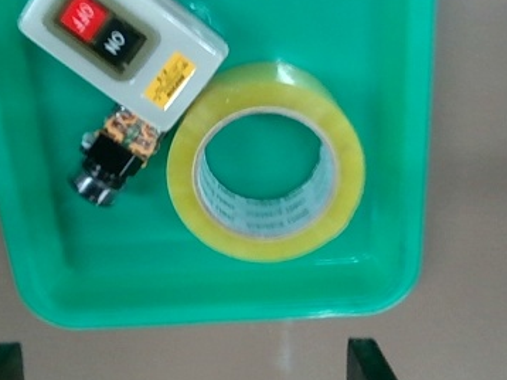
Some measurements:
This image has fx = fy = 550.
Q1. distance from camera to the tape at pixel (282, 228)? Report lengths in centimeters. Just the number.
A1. 33.2

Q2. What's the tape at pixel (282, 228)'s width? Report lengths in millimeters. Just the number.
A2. 116

